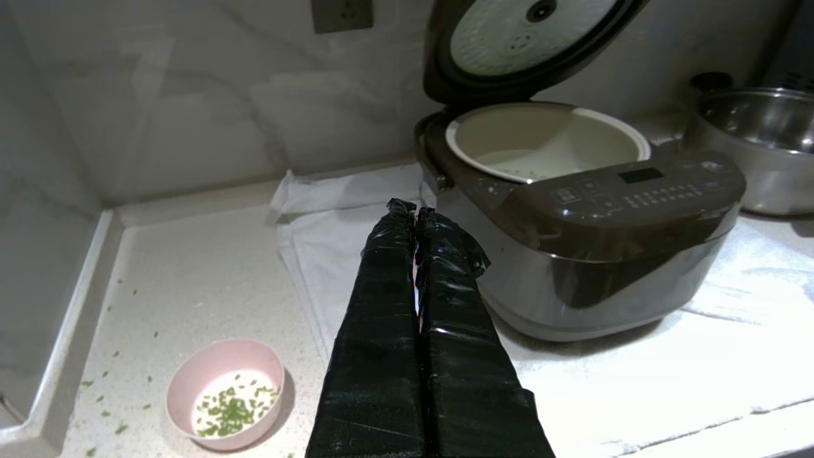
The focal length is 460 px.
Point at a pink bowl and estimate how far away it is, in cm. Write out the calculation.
Location: (229, 355)
Endpoints: (225, 341), (225, 450)
Span in the image = 450 - 341 = 109 px
Physical span ~ 11.9 cm
Depth = focal length * physical span / span in the image = 460 * 11.9 / 109 = 50.2 cm
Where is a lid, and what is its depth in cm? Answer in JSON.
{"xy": [508, 47], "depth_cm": 56.0}
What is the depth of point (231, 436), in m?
0.436
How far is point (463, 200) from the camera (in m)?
0.510
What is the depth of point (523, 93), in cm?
65.2
